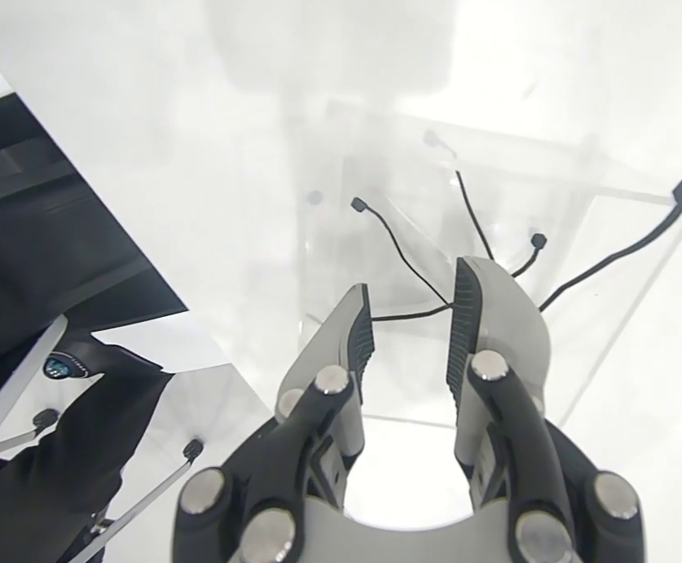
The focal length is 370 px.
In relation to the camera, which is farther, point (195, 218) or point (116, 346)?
point (116, 346)

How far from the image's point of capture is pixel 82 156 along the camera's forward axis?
14.4cm

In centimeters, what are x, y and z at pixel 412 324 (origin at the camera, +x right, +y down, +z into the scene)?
(3.3, 1.9, 15.6)

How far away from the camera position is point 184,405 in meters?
1.36

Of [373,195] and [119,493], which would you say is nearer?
[373,195]

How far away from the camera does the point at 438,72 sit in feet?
0.34

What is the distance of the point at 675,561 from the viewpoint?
22.4 centimetres

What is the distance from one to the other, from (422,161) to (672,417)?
182 millimetres

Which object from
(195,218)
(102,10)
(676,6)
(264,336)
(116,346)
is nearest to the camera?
(676,6)

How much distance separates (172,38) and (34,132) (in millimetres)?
521

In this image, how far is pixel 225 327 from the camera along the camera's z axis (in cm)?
17.7

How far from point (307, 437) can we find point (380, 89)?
99 mm

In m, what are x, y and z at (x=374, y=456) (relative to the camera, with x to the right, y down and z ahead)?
(0.022, 0.103, 0.213)

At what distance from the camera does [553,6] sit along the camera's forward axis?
0.293ft

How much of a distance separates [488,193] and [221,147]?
92 millimetres

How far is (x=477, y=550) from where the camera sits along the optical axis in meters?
0.05

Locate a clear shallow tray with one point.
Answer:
[578, 339]

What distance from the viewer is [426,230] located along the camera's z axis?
0.433 ft

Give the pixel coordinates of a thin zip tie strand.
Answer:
(400, 251)
